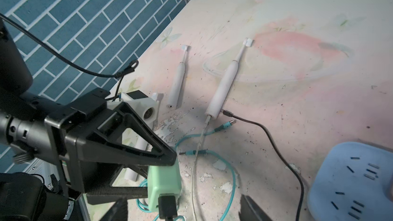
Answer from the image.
| distance, fingertips to the green adapter near (165, 184) (mm) | 47 |
| fingertips to the black USB plug near (167, 205) (mm) | left: 11, down: 39, forward: 26 |
| gripper tip distance to the longer toothbrush near (223, 86) (mm) | 271 |
